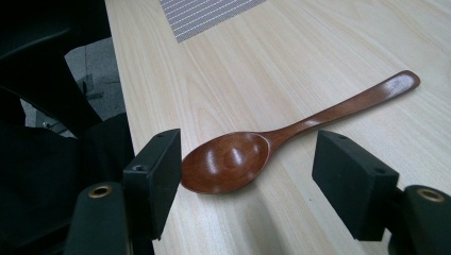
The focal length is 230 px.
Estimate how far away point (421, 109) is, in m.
0.159
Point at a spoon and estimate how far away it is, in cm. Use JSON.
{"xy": [226, 162], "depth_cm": 17.2}
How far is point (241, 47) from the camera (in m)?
0.233
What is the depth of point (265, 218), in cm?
14.9
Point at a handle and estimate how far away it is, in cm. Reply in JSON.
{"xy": [404, 81], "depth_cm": 16.5}
